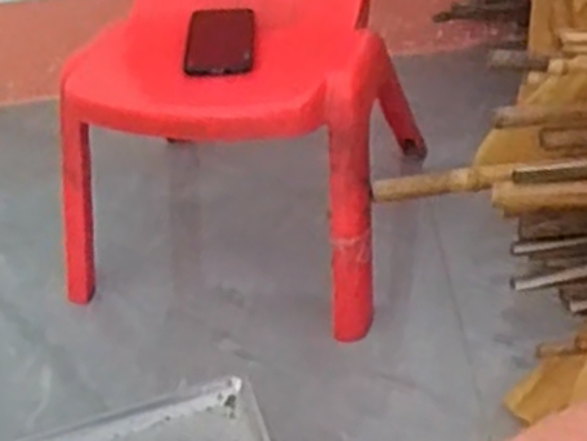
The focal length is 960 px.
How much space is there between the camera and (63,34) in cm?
162.3

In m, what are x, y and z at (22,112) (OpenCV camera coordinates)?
(-0.422, -0.167, 1.484)

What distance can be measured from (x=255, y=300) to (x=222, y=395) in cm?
26.2

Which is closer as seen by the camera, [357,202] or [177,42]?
[357,202]

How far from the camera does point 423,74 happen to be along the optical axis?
1.363 metres

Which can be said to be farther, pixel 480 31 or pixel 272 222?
pixel 480 31

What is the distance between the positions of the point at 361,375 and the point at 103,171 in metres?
0.481

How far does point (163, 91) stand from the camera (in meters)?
1.158

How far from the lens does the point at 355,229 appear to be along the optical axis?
1.026m

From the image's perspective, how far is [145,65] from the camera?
1168 millimetres

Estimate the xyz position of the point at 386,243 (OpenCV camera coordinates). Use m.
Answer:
(0.127, 0.031, 1.308)

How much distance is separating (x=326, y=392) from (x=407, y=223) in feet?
1.214

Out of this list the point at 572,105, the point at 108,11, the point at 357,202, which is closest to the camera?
the point at 572,105

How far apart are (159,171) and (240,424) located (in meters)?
0.583

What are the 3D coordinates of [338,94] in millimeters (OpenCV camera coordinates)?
(47, -130, 982)

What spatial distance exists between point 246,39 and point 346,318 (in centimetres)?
35.0

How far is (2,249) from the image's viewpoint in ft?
4.201

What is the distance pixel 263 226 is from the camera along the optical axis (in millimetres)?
1238

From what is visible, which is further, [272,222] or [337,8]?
[272,222]

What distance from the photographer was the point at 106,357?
3.634 feet

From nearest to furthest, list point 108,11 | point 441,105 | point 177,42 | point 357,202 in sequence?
point 357,202, point 177,42, point 441,105, point 108,11

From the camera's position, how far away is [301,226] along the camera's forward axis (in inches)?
46.83

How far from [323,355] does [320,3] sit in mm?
410
